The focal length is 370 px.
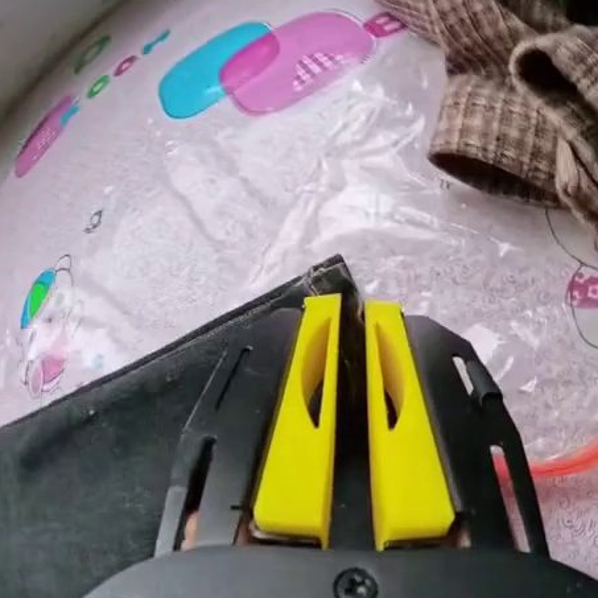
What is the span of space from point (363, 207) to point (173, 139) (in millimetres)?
256

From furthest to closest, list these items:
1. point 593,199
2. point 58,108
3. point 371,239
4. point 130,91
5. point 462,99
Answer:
point 58,108 → point 130,91 → point 371,239 → point 462,99 → point 593,199

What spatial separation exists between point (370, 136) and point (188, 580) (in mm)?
313

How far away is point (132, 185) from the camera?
398 millimetres

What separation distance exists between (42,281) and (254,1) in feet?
1.60

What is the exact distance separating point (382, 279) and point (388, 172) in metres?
0.09

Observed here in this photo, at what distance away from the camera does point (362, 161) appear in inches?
11.30

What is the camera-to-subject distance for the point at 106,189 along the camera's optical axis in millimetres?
420

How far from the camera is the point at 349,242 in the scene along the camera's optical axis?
27.0 cm

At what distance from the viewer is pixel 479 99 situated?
0.658 feet

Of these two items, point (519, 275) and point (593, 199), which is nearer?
point (593, 199)

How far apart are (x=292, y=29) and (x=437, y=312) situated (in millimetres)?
392

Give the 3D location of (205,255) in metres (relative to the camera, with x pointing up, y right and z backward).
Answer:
(0.037, -0.082, -0.321)

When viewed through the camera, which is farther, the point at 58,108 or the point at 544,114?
the point at 58,108

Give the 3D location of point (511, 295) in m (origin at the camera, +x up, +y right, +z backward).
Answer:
(0.003, 0.136, -0.214)

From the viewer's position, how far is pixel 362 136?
295 mm

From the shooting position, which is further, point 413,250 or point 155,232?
point 155,232

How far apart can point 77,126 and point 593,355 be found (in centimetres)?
72.6

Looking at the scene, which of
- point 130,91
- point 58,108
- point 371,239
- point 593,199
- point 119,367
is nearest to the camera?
point 593,199

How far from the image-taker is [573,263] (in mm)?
203

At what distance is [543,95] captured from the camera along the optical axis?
5.46 inches

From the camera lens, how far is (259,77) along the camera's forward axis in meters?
0.38

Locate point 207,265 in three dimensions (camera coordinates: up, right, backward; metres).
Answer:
(0.028, -0.078, -0.316)
